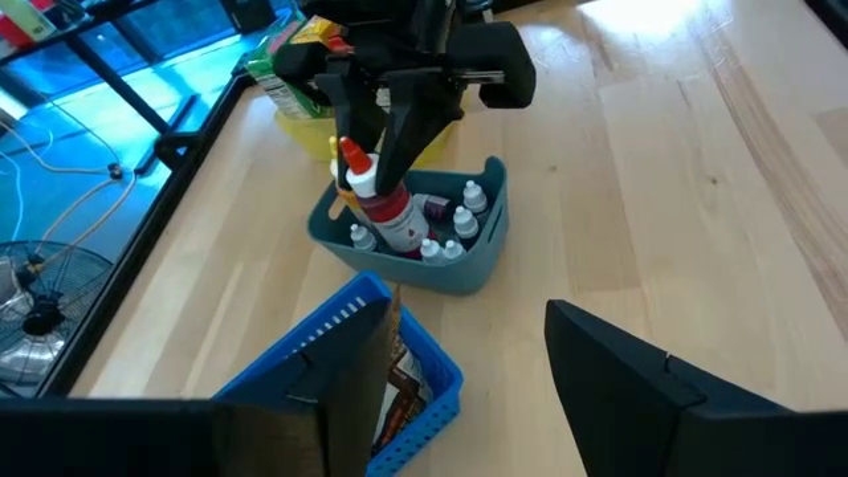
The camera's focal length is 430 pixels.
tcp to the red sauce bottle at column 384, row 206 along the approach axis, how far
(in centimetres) 19
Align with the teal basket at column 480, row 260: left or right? right
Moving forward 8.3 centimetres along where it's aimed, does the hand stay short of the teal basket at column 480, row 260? Yes.
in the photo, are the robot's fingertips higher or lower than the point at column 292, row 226 Lower.
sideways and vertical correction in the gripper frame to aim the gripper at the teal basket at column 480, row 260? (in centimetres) right: 3, down: 6
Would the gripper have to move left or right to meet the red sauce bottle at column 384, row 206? left
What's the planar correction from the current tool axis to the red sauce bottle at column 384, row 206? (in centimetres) left: 4, down: 2
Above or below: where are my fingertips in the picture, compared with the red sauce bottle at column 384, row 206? Below.
